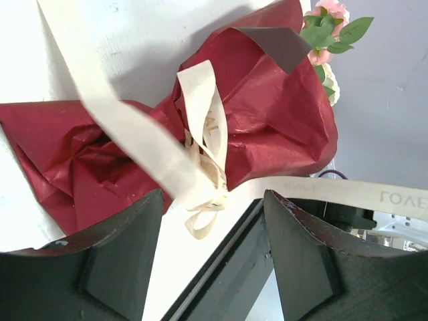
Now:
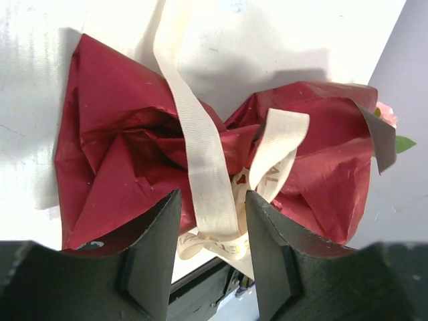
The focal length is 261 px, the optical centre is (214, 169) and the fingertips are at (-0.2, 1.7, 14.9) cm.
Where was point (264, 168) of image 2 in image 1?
[199, 122]
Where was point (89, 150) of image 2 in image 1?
[58, 182]
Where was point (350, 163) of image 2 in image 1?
[294, 74]
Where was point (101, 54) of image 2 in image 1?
[15, 111]
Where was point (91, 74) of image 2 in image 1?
[17, 129]
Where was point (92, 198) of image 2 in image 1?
[79, 214]
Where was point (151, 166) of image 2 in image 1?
[112, 170]
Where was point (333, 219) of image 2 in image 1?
[307, 130]
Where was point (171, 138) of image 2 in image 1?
[110, 141]
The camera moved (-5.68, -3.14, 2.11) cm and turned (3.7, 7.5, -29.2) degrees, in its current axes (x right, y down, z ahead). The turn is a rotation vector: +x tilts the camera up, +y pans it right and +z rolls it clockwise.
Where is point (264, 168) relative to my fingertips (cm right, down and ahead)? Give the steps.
Same point in image 1: (199, 122)
Lens distortion: small
With the camera's turn undone = (199, 122) rotated by (-3.7, -7.5, 29.2) degrees = (187, 128)
Disparity in x = 187 − 264 = -77 px
Pixels from centre = 187 − 214 = -27 px
Depth = (focal length × move right − pixels from centre × move ahead) / disparity = (261 × (-5.68) − (-27) × 2.11) / (-77) = (-1482.48 − (-56.97)) / (-77) = -1425.51 / (-77) = 18.5 cm
Right of the camera = (x − centre x) × depth / focal length = (264 − 214) × 18.5 / 261 = 3.5 cm
Down from the camera = (y − centre y) × depth / focal length = (168 − 169) × 18.5 / 261 = -0.1 cm
Offset = (right, down, depth) − fingertips = (3.5, -0.1, 18.5) − (-0.2, 1.7, 14.9) = (3.7, -1.8, 3.6) cm
Between the fingers? no
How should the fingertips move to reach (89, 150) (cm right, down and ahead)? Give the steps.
Same point in image 1: (58, 182)
Lens distortion: small
With the camera's turn undone = (58, 182) rotated by (-3.7, -7.5, 29.2) degrees = (21, 106)
Disparity in x = 21 − 89 = -68 px
Pixels from centre = 21 − 214 = -193 px
Depth = (focal length × move right − pixels from centre × move ahead) / disparity = (261 × (-5.68) − (-193) × 2.11) / (-68) = (-1482.48 − (-407.23)) / (-68) = -1075.25 / (-68) = 15.8 cm
Right of the camera = (x − centre x) × depth / focal length = (89 − 214) × 15.8 / 261 = -7.6 cm
Down from the camera = (y − centre y) × depth / focal length = (150 − 169) × 15.8 / 261 = -1.2 cm
Offset = (right, down, depth) − fingertips = (-7.6, -1.2, 15.8) − (-0.2, 1.7, 14.9) = (-7.4, -2.9, 0.9) cm
Between the fingers? no
